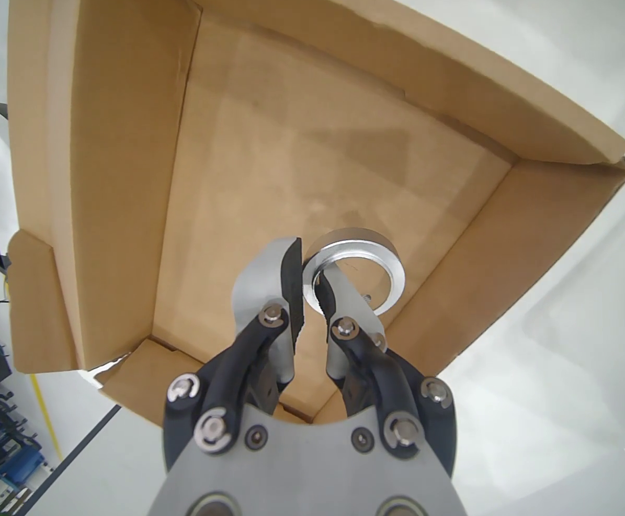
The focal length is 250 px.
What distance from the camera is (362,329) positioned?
83mm

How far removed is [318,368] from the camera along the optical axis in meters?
0.23

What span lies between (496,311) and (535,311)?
95mm

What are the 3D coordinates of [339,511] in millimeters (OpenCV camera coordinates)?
(5, 50, 46)

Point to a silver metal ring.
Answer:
(348, 245)

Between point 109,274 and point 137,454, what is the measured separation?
52.6 centimetres

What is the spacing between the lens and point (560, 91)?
0.399 feet

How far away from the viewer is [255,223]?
0.19 meters

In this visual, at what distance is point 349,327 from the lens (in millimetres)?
82

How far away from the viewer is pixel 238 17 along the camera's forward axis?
0.13 m

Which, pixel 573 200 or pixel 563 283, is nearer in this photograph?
pixel 573 200

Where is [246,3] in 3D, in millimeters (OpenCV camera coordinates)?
(-30, -116, 108)

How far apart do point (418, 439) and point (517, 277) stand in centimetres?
8.8

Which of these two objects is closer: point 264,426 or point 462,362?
point 264,426

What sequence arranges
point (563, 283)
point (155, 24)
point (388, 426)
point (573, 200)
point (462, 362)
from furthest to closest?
point (462, 362), point (563, 283), point (155, 24), point (573, 200), point (388, 426)

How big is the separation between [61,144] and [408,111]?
19.9cm

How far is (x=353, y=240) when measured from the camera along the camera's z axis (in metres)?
0.11

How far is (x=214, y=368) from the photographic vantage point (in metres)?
0.07
